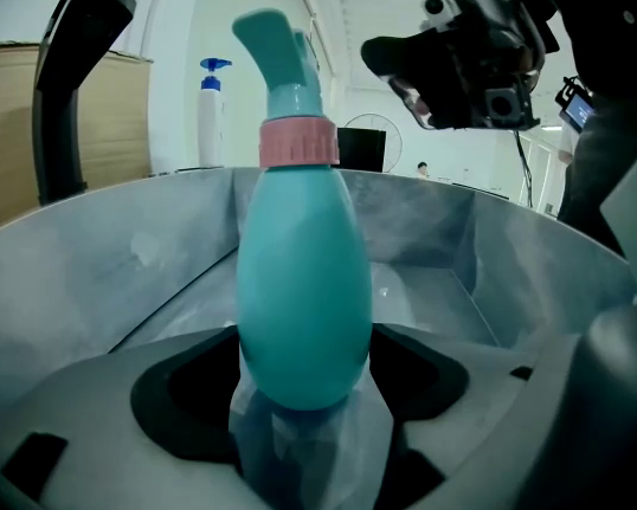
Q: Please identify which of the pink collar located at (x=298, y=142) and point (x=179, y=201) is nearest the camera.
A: the pink collar located at (x=298, y=142)
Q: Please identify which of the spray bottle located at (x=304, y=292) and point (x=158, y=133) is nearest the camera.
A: the spray bottle located at (x=304, y=292)
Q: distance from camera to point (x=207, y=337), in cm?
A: Close to 6.0 cm.
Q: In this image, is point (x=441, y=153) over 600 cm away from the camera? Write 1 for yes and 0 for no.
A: 0
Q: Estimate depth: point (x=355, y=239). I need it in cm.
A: 6.6 cm.
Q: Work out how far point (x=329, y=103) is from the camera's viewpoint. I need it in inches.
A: Point (x=329, y=103) sits about 103.7 in away.
